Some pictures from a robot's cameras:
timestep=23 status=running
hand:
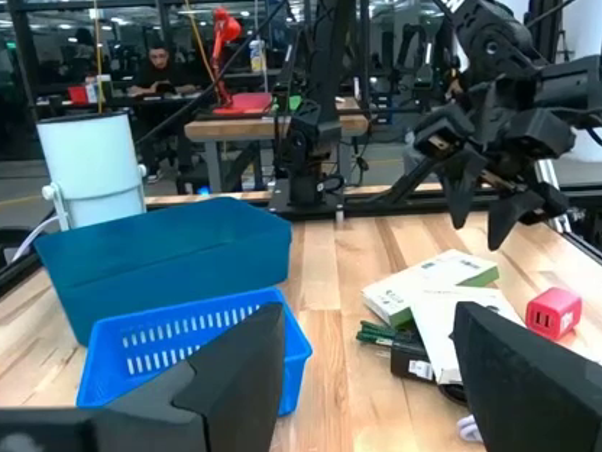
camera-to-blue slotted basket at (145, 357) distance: 40.1 centimetres
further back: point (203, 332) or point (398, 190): point (398, 190)
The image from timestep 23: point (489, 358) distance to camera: 8.4 centimetres
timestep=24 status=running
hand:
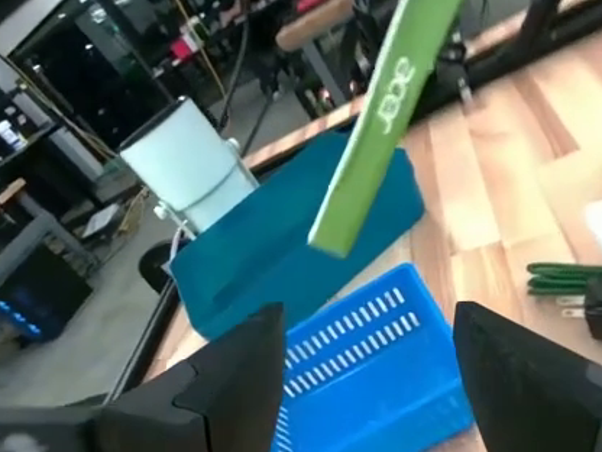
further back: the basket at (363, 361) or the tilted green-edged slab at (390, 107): the basket
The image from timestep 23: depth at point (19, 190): 431.4 centimetres
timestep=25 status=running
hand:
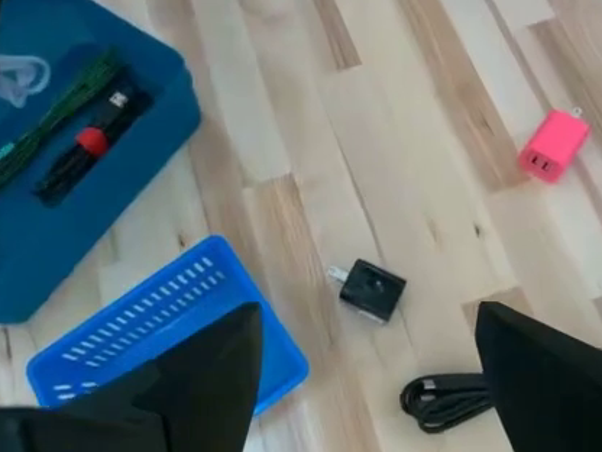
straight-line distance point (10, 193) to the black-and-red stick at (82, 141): 9.2 centimetres
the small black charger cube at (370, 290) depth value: 31.7 centimetres
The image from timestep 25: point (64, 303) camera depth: 38.4 centimetres
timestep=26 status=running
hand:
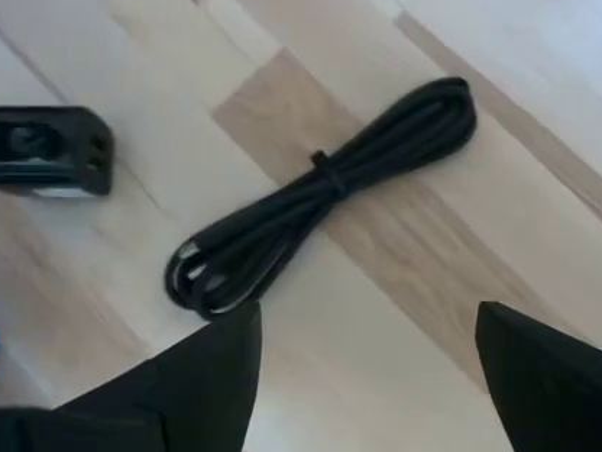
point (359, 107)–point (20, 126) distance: 13.8 centimetres
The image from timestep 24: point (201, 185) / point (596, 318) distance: 42.3 centimetres
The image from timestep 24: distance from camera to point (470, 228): 41.0 centimetres
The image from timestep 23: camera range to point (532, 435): 7.1 centimetres
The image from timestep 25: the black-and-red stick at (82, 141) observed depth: 39.8 centimetres
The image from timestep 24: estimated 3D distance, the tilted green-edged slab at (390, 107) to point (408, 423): 17.7 centimetres
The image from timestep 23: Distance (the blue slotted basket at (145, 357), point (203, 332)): 5.1 centimetres
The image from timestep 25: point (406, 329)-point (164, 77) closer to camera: point (406, 329)
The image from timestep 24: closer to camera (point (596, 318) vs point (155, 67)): point (596, 318)
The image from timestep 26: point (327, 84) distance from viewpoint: 21.8 centimetres
